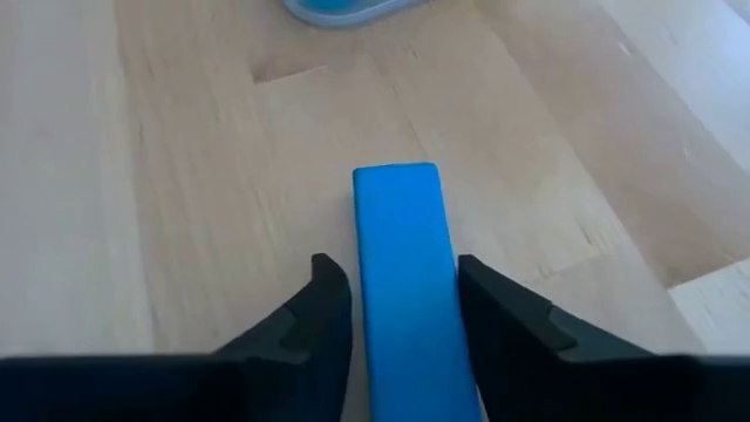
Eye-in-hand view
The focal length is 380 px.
Estimate how far from the lens the blue bar is. Answer in cm. Round it.
9cm
